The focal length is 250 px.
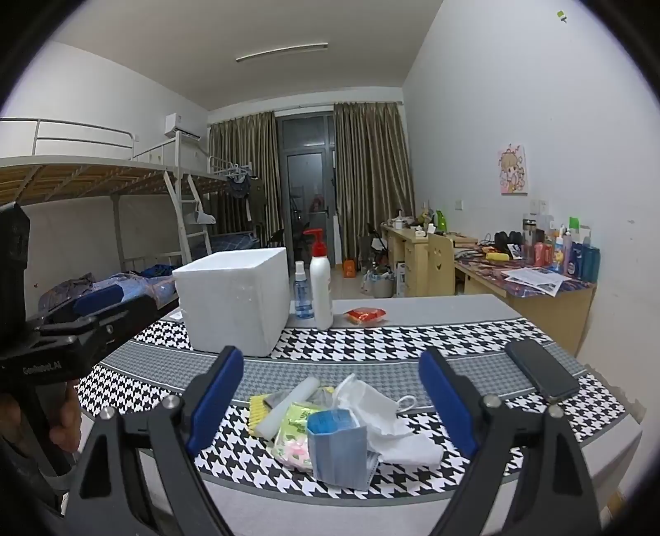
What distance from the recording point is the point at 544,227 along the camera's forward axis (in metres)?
0.90

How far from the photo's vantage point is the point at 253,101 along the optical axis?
340.0 centimetres

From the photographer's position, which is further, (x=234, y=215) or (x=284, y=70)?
(x=234, y=215)

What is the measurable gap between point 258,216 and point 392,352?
11.864 feet

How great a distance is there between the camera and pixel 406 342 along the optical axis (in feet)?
1.44

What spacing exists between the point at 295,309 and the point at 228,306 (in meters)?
0.25

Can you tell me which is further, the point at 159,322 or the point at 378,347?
the point at 159,322

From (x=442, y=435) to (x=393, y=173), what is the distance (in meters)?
3.95

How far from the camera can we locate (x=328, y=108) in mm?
3430

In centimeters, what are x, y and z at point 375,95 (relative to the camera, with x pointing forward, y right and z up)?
(328.0, 72.8, 303.4)

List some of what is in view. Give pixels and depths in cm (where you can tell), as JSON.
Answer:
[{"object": "spray bottle", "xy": [304, 295], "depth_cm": 55.5}, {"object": "blue mask pack", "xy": [338, 445], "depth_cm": 15.7}, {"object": "dark phone", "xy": [543, 369]}]

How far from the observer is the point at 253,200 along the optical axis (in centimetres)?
347.0

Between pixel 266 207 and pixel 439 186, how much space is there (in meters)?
2.60

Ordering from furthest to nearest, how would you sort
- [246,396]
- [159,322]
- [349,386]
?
[159,322] → [246,396] → [349,386]

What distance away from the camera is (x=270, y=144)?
3593 millimetres

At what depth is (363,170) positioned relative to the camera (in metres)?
3.62

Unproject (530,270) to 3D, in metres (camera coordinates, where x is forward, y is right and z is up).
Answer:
(0.822, 0.844, 0.045)

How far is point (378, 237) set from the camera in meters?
3.33
